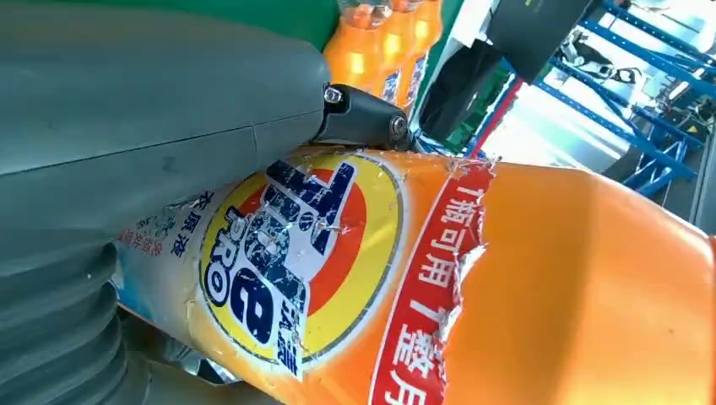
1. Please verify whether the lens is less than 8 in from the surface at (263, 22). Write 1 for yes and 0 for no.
0
